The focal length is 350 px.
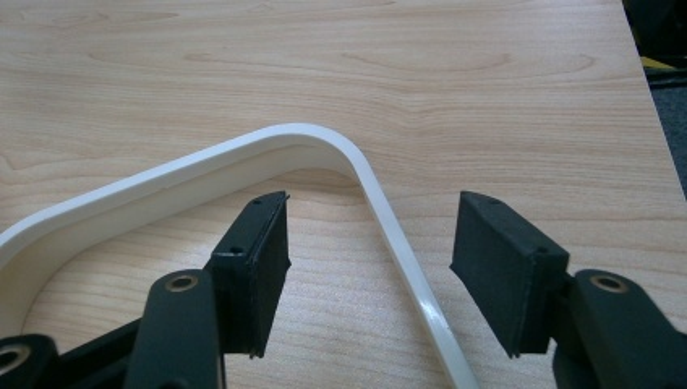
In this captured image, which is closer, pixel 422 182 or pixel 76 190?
pixel 422 182

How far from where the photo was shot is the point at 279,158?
176 mm

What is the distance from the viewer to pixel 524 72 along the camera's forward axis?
191 mm

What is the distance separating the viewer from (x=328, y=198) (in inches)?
6.66

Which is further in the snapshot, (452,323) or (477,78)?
(477,78)

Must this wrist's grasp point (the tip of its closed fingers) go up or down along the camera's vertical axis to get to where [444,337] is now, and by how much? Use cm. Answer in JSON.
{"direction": "down", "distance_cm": 4.2}

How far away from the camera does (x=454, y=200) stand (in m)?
0.16

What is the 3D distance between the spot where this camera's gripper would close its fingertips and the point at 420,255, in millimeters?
46

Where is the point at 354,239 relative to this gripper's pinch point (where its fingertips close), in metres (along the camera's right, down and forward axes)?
(-0.004, 0.013, 0.044)

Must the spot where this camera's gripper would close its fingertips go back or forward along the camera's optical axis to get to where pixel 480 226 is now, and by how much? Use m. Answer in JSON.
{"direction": "back", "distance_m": 0.025}

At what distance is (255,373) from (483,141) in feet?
0.47

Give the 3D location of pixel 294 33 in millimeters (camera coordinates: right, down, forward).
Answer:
(-34, -111, 243)

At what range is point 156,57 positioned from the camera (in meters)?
0.26

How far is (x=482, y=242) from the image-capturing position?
87 mm

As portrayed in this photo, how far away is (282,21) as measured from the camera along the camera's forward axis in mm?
252

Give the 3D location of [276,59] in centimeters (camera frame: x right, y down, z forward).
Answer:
(-4.4, -8.8, 23.0)

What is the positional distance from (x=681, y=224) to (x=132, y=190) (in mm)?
233

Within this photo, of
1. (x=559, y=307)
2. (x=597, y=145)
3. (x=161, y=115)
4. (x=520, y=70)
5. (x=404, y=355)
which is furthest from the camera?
(x=161, y=115)

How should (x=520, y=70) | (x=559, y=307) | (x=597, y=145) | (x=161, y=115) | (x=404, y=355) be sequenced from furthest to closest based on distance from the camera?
(x=161, y=115) > (x=520, y=70) > (x=597, y=145) > (x=404, y=355) > (x=559, y=307)

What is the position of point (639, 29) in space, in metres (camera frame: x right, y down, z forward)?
(0.834, -0.462, 0.985)

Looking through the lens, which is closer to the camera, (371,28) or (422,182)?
(422,182)

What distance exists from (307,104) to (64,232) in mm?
137

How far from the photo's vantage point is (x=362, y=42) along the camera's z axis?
22.5cm

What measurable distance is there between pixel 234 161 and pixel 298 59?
94 millimetres

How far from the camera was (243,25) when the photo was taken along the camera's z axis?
0.26 meters

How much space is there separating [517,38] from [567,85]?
1.75 inches

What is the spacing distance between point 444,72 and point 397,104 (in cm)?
3.5
